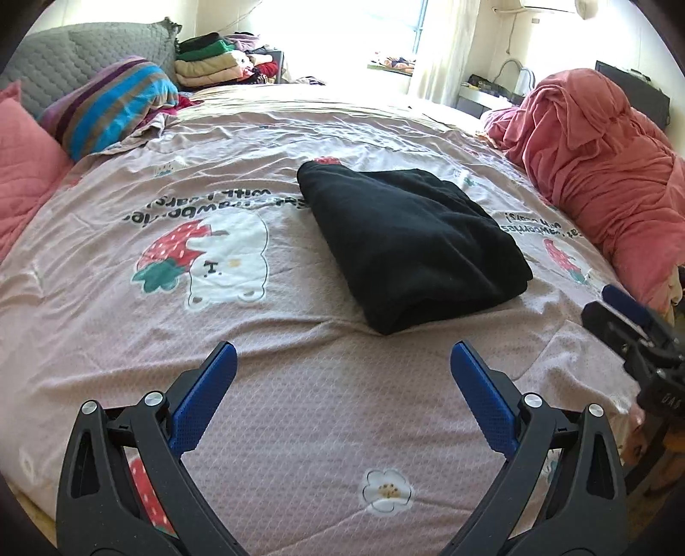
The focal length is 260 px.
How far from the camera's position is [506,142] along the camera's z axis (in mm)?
755

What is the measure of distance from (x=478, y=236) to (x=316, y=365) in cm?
19.4

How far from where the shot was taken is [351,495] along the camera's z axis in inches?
4.49

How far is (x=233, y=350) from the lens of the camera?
0.350ft

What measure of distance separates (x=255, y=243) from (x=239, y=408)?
175 millimetres

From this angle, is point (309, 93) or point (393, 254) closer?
point (393, 254)

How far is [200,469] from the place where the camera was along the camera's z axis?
0.355ft

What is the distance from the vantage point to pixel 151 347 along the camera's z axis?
0.161 metres

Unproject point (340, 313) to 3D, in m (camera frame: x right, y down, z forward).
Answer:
(-0.002, 0.033, 0.218)

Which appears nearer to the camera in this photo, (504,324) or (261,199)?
(504,324)

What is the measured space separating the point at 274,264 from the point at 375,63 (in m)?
2.925

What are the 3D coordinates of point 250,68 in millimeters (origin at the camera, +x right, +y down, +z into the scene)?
(-649, -1455, 1370)

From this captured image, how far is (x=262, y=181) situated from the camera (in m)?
0.360

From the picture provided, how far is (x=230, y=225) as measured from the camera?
0.934ft

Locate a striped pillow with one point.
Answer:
[111, 103]

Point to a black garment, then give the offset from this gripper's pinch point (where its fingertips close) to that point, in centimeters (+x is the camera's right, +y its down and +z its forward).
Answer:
(411, 244), offset (5.4, -5.7, 6.8)

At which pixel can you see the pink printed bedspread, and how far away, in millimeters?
(300, 406), 153 millimeters

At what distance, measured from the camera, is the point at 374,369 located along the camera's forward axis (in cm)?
18.1

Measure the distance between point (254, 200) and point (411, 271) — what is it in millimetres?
241

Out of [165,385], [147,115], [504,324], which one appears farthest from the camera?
[147,115]
